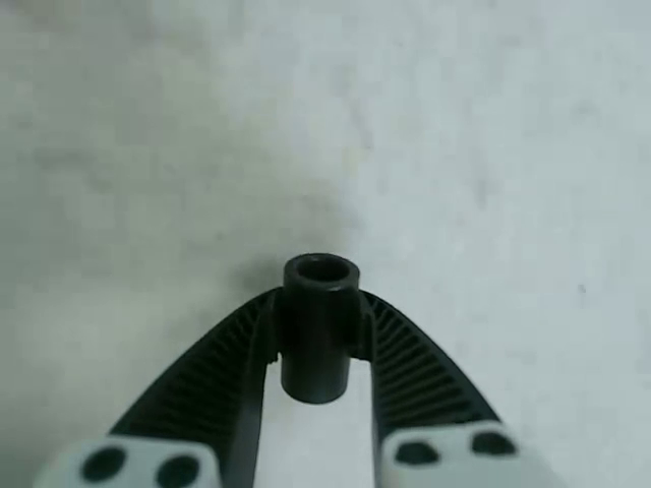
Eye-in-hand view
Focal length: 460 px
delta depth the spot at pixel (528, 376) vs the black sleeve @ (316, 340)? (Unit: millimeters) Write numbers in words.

thirty-one millimetres

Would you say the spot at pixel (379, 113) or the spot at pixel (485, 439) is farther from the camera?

the spot at pixel (379, 113)

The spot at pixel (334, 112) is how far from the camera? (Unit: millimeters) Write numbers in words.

one hundred thirty-one millimetres

